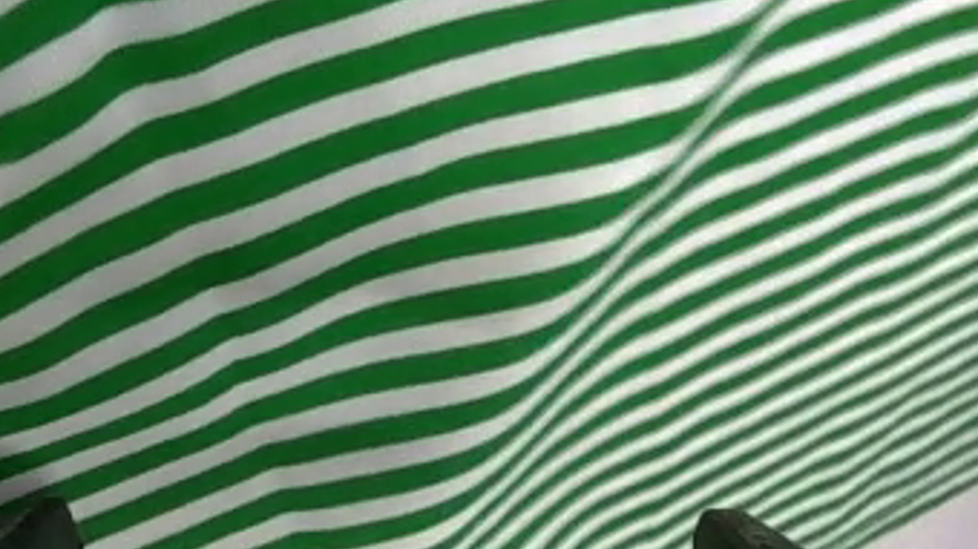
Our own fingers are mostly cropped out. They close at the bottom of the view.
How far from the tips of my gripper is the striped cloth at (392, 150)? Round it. 5cm
